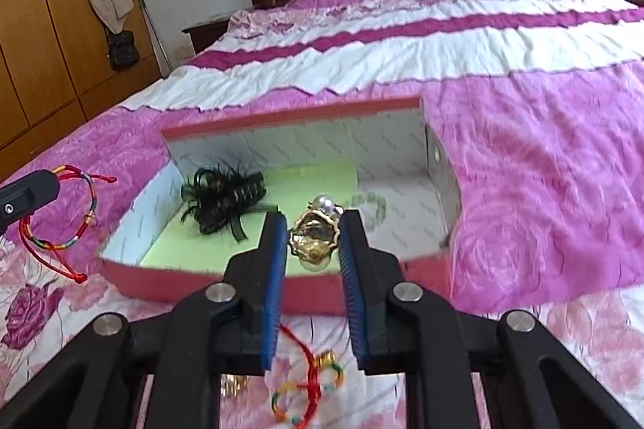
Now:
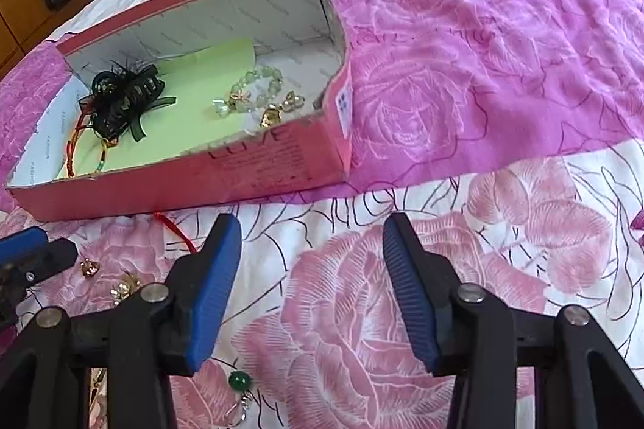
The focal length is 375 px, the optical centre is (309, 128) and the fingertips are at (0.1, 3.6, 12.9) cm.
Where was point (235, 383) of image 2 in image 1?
out of view
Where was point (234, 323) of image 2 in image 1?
[352, 418]
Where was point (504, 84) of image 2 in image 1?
[577, 229]
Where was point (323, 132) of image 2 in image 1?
[444, 268]
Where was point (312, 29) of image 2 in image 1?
[412, 163]
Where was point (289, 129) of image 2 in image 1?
[418, 265]
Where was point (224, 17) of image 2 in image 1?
[335, 141]
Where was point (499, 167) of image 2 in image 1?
[571, 298]
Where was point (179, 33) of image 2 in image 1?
[289, 147]
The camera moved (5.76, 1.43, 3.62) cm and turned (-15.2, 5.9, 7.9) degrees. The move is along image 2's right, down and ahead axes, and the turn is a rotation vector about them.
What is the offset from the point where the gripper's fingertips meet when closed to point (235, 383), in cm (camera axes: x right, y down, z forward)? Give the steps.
In image 1: out of view, so can't triangulate
Depth by eye ≈ 13.3 cm
Right of the camera ≈ -3.2 cm
Down from the camera ≈ 11.1 cm
Offset = (right, down, depth) − fingertips = (-3.2, 11.1, 13.3) − (0.1, 3.6, 12.9) = (-3.3, 7.5, 0.4) cm
If I closed now, would that point be between the fingertips? no
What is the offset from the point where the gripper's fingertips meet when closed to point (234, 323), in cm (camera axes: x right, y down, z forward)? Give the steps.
In image 1: (352, 418)
Lens distortion: too large to triangulate
Depth by eye ≈ 15.7 cm
Right of the camera ≈ -3.5 cm
Down from the camera ≈ 9.2 cm
Offset = (right, down, depth) − fingertips = (-3.5, 9.2, 15.7) − (0.1, 3.6, 12.9) = (-3.6, 5.6, 2.8) cm
If I closed now, would that point be between the fingertips? no
